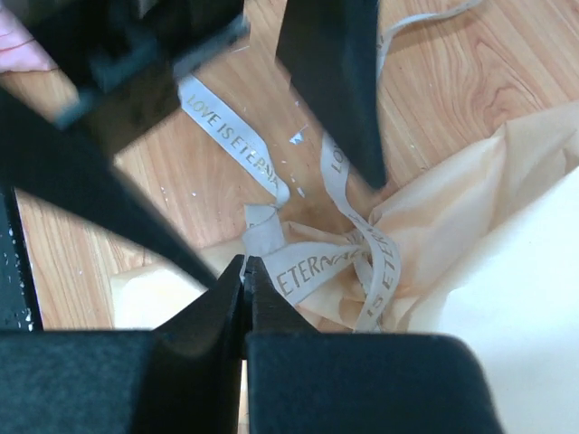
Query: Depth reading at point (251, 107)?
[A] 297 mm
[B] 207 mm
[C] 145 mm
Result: A
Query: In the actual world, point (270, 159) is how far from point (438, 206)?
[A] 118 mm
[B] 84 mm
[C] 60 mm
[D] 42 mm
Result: A
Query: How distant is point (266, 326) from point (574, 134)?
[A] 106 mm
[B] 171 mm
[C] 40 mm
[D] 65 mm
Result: B
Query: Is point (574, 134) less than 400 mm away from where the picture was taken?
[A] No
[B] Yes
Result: B
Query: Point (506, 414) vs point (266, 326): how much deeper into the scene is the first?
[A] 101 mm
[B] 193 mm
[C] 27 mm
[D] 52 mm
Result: D
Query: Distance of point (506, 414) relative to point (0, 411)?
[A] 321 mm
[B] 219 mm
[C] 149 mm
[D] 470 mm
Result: C
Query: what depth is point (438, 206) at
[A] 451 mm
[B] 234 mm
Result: B
